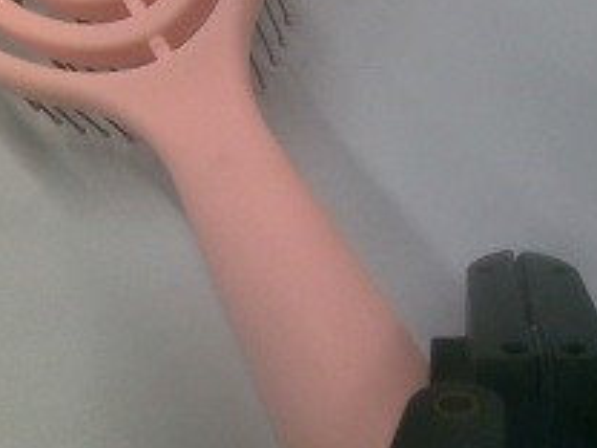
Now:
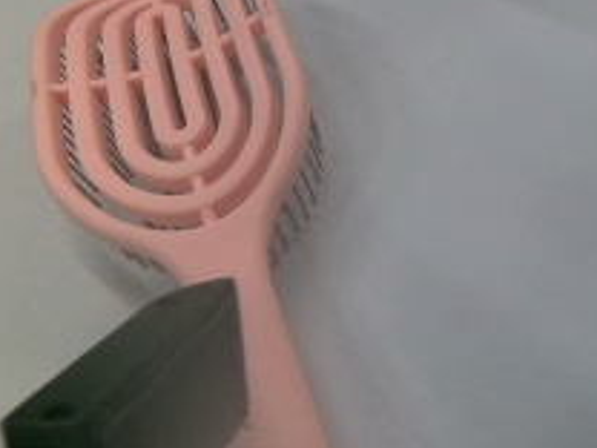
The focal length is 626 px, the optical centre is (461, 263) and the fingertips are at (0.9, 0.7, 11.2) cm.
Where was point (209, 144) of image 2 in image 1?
out of view
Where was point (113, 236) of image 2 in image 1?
[21, 81]
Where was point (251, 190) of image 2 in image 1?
[210, 9]
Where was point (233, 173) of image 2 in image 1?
out of view
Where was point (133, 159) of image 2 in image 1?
out of view
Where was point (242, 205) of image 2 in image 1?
[203, 29]
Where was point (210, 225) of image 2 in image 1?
[166, 59]
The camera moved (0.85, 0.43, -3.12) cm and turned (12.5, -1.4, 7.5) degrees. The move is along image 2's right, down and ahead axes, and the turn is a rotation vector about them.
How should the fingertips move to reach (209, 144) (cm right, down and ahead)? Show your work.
Match in image 1: out of view, so can't triangulate
Depth: about 16.9 cm
Right of the camera = (x - centre x) * depth / focal length = (209 - 461) * 16.9 / 626 = -6.8 cm
Down from the camera = (y - centre y) * depth / focal length = (144 - 263) * 16.9 / 626 = -3.2 cm
From the fingertips = (right, down, depth) - fingertips = (-6.8, -3.2, 16.9) - (0.9, 0.7, 11.2) = (-7.7, -3.9, 5.7) cm
Between the fingers? no
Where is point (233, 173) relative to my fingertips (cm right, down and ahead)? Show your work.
Match in image 1: out of view, so can't triangulate
Depth: about 16.1 cm
Right of the camera = (x - centre x) * depth / focal length = (233 - 461) * 16.1 / 626 = -5.9 cm
Down from the camera = (y - centre y) * depth / focal length = (173 - 263) * 16.1 / 626 = -2.3 cm
From the fingertips = (right, down, depth) - fingertips = (-5.9, -2.3, 16.1) - (0.9, 0.7, 11.2) = (-6.8, -3.0, 4.9) cm
Between the fingers? no
